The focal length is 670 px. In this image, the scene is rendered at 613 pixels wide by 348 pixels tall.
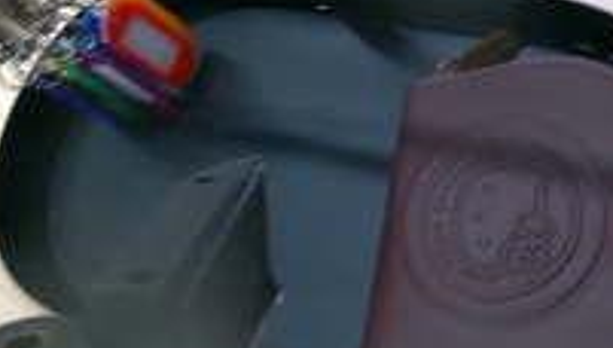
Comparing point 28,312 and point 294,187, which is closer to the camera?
point 294,187

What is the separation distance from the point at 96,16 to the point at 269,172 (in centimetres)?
9.0

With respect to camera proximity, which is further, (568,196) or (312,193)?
(312,193)

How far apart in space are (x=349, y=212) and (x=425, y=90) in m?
0.056

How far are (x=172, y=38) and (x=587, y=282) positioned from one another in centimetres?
19.8

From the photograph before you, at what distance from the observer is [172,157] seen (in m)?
0.297

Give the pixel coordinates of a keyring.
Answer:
(105,50)

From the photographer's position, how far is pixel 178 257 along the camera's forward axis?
0.076 metres

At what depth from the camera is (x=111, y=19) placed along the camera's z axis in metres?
0.269

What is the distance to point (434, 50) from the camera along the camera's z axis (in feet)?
0.799

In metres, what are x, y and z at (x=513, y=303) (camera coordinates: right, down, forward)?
(0.055, 0.035, 0.171)

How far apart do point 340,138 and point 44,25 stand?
0.379 feet

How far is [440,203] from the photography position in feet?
0.630

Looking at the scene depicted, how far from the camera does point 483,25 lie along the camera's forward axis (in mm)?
228

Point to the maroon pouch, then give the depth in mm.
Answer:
[523,245], 175 mm

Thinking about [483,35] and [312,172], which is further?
[312,172]

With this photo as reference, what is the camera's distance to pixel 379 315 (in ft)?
0.630

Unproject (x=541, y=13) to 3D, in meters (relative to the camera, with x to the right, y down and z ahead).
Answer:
(0.075, -0.052, 0.203)

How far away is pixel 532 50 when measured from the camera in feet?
0.724
